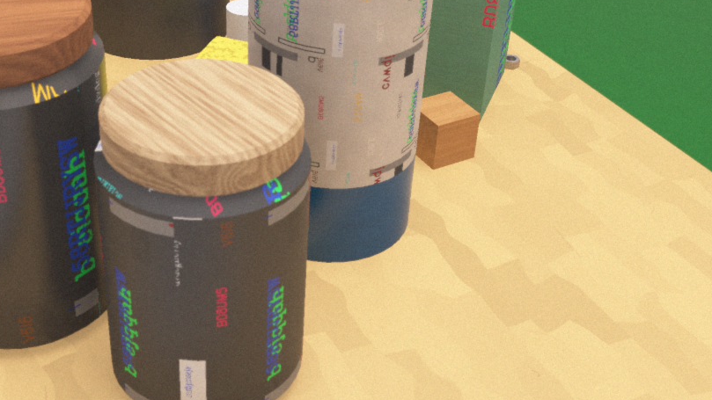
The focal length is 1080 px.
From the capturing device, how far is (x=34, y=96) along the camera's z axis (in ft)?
1.19

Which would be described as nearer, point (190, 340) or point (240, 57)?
point (190, 340)

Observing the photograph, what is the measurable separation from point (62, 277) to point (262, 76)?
4.36 inches

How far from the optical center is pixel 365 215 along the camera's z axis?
0.47 meters

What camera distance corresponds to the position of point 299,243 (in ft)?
1.22

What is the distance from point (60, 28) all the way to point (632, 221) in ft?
0.94

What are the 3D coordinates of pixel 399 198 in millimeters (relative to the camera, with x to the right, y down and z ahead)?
(19, -1, 479)

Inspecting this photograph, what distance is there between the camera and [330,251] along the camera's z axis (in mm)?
477

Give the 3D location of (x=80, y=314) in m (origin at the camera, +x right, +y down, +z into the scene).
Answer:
(-0.107, 0.045, 0.422)

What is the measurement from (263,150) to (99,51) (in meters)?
0.09

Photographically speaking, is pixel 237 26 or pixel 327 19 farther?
pixel 237 26

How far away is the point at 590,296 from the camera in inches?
18.58

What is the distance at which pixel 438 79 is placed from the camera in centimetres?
57.9

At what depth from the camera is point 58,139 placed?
1.230 feet

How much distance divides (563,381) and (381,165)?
115 millimetres

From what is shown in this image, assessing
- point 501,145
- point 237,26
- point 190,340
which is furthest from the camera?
point 237,26

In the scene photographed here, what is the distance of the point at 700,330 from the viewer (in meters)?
0.46
